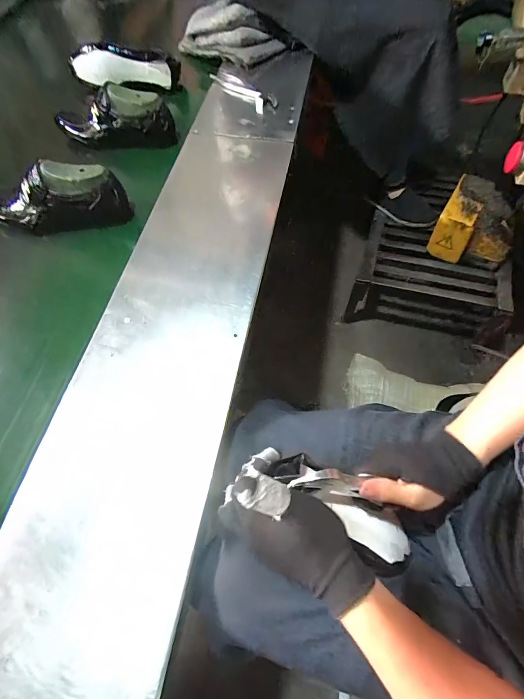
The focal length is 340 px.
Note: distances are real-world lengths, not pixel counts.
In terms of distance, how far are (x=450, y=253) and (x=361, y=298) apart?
12.98 inches

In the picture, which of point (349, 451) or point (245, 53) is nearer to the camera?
point (349, 451)

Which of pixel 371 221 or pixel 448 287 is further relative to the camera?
pixel 371 221

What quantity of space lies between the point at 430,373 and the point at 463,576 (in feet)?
3.16

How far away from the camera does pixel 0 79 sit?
1.25 m

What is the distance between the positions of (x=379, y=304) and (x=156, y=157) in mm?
905

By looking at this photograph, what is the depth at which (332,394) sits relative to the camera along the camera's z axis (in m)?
1.21

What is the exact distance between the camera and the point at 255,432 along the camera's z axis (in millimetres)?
465

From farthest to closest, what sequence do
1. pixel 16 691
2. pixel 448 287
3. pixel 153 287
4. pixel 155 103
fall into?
pixel 448 287
pixel 155 103
pixel 153 287
pixel 16 691

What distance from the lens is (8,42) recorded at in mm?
1197

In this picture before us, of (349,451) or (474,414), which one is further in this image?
(349,451)

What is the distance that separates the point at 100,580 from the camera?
14.72 inches

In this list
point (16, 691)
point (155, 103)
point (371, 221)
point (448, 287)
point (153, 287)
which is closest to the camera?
point (16, 691)

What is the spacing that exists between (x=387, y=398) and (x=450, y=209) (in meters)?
0.71

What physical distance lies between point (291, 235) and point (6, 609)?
1287 millimetres

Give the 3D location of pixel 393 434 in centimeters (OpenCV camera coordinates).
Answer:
(16.3, 10.5, 42.6)

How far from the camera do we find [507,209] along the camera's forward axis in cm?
103.3

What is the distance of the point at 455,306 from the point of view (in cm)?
123.6

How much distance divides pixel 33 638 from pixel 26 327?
1.330 ft

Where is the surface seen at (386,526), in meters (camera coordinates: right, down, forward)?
(0.148, 0.210, 0.406)

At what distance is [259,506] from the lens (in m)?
0.27

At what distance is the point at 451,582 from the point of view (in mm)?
399

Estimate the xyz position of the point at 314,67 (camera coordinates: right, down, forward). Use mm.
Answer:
(136, -725, 884)
